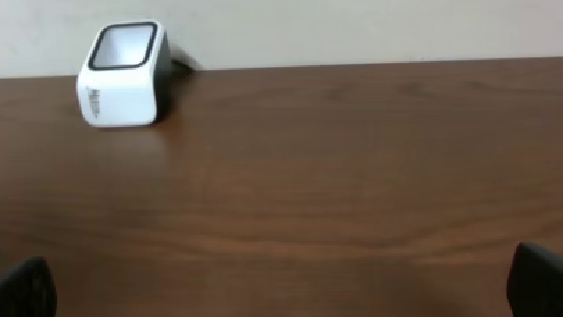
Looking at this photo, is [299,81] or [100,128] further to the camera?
[299,81]

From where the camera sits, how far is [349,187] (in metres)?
0.380

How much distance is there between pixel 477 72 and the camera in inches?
20.92

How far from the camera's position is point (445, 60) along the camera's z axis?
1.868 ft

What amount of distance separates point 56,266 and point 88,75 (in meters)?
0.225

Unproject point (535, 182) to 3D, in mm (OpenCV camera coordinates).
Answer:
(202, 19, 363)

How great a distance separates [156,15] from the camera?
57.8 cm

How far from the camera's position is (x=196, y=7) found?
22.33 inches

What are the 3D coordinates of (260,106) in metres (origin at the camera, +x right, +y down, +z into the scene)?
(-0.024, -0.060, 0.513)

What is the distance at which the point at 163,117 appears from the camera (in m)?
0.510

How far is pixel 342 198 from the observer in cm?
36.9

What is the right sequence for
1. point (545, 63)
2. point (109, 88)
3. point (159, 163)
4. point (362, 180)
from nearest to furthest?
point (362, 180) < point (159, 163) < point (109, 88) < point (545, 63)

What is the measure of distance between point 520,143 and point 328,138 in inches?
6.79

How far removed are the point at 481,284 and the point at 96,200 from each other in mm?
308

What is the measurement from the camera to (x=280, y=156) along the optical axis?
426mm

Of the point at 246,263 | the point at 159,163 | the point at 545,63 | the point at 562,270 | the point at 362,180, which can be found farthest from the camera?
the point at 545,63

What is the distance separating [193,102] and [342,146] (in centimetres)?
20.1

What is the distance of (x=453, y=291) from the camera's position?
0.287 meters

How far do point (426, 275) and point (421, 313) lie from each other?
2.9 cm

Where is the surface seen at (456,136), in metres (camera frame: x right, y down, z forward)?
(0.165, -0.021, 0.427)

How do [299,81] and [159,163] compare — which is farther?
[299,81]

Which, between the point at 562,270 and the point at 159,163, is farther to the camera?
the point at 159,163

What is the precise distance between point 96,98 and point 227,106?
143 millimetres
